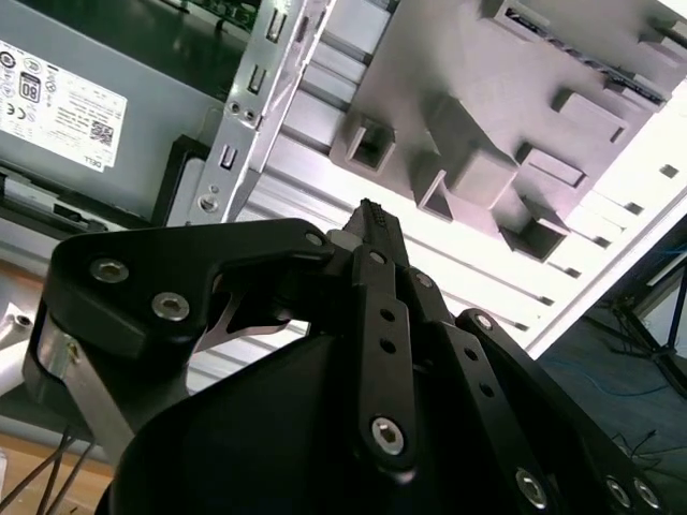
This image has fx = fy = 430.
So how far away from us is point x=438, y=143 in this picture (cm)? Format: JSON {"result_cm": 30.2}
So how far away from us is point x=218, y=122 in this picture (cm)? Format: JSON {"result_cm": 19.7}
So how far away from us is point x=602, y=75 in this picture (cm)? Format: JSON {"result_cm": 31.7}
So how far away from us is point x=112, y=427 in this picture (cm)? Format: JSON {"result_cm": 7.0}
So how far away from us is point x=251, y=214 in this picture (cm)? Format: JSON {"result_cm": 39.8}
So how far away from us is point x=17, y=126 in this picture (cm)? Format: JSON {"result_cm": 20.2}
